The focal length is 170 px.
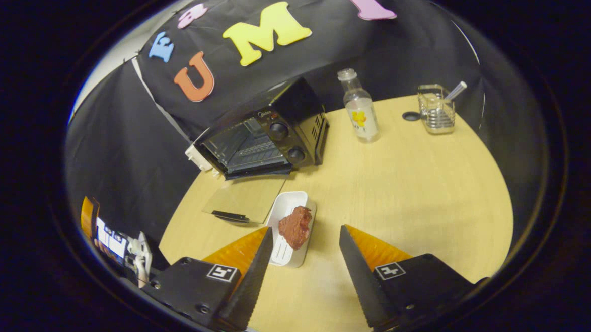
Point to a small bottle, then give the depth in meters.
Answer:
(360, 109), 0.303 meters

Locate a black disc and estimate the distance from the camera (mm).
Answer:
(411, 115), 352 mm

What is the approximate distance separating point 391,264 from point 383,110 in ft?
1.676

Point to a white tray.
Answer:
[293, 201]

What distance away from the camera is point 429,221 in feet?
0.546

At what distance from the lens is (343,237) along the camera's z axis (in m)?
0.131

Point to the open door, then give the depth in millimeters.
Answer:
(246, 198), 443 millimeters

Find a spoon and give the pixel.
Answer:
(456, 91)

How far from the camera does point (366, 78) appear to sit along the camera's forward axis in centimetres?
49.3

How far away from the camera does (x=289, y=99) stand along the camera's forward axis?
0.333 m

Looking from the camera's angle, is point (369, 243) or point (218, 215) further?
point (218, 215)

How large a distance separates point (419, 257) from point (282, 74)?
70.7cm

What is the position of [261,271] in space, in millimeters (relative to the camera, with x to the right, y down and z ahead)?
(-26, 87, 92)

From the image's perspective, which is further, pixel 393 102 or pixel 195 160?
pixel 195 160

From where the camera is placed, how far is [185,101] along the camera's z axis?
75.2 cm

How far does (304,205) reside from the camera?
0.870ft

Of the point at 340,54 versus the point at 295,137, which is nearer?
the point at 295,137

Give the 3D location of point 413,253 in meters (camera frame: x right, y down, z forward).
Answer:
(0.163, 0.141, 0.148)

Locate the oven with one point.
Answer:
(264, 134)

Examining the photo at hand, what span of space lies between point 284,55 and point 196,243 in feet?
2.727

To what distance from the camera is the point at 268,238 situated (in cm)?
12.9

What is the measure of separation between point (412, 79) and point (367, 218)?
1.998 ft

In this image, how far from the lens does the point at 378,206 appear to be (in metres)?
0.238
